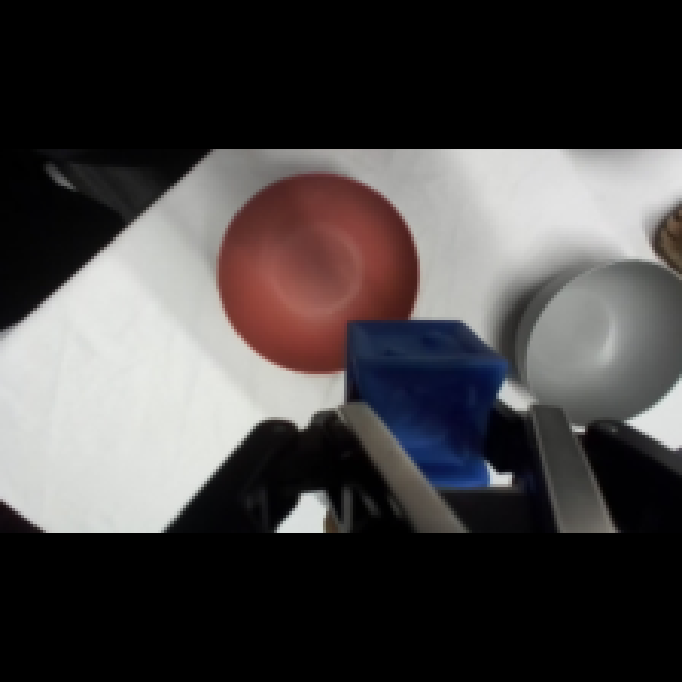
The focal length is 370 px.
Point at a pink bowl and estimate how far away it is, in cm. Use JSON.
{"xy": [318, 269], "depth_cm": 36.8}
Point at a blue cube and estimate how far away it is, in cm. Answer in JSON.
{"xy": [427, 388], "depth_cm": 12.4}
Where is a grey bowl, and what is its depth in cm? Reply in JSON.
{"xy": [607, 339], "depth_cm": 40.8}
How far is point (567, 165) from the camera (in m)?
0.358
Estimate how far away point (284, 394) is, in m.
0.406
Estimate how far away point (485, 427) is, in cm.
12.8
